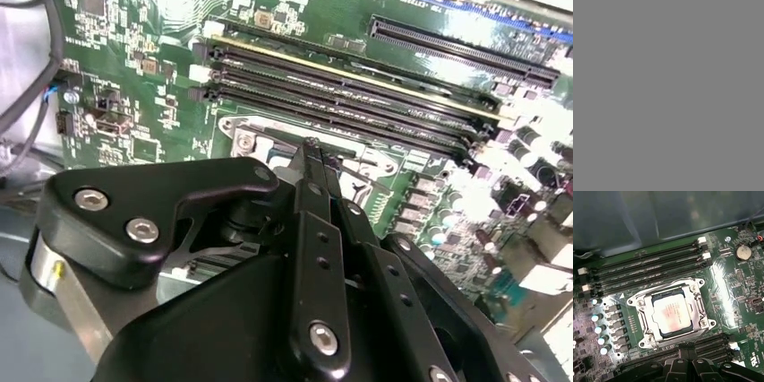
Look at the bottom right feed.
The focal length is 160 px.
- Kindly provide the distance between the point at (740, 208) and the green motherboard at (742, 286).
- 96 millimeters.
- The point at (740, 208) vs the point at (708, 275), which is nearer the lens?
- The point at (740, 208).
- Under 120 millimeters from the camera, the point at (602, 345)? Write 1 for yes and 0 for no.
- 0
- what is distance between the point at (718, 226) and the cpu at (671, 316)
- 132 millimeters.
